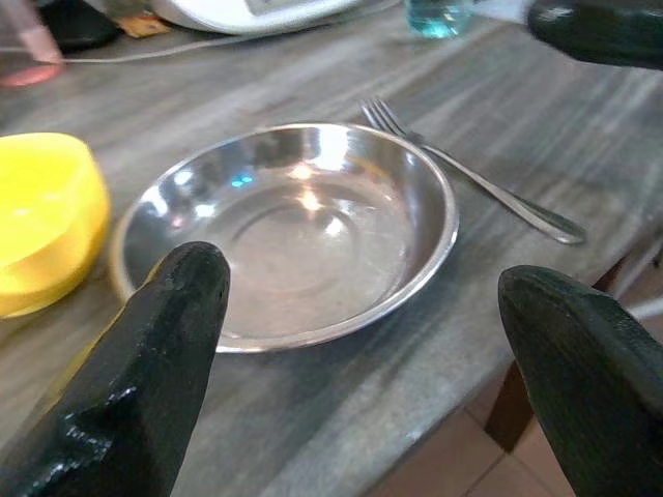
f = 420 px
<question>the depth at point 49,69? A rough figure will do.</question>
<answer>About 457 mm.</answer>
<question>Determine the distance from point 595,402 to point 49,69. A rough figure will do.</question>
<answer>About 573 mm.</answer>
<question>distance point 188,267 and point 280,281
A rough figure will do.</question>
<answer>About 121 mm.</answer>
